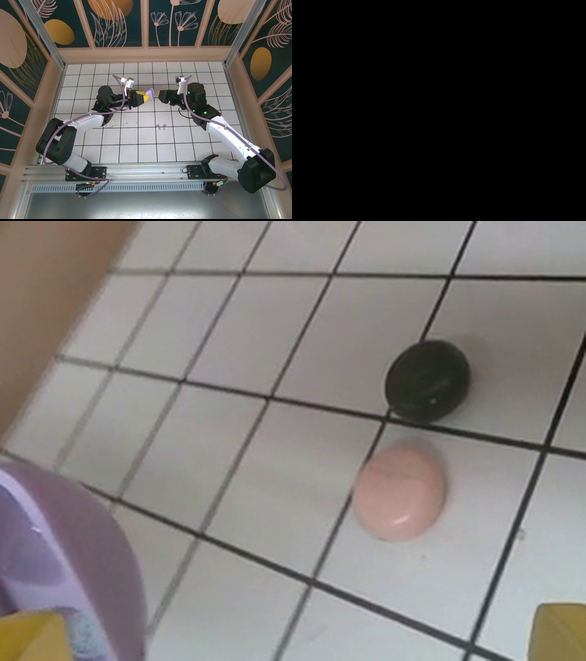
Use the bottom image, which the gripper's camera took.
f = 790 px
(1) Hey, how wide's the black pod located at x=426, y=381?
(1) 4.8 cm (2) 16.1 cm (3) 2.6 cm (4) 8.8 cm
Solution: (1) 4.8 cm
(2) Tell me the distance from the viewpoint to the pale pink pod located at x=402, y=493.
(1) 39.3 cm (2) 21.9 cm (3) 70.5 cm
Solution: (1) 39.3 cm
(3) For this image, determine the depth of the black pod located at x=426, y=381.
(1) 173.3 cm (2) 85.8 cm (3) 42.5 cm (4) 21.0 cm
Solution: (3) 42.5 cm
